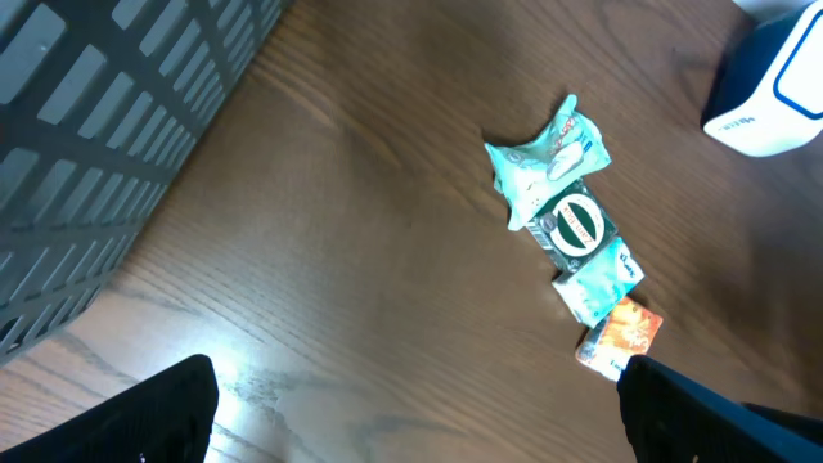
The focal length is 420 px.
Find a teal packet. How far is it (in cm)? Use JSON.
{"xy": [538, 166], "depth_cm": 35.1}
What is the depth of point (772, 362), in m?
0.462
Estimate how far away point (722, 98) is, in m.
0.431
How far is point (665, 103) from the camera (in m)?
0.429
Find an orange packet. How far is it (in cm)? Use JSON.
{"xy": [621, 336], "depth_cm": 38.0}
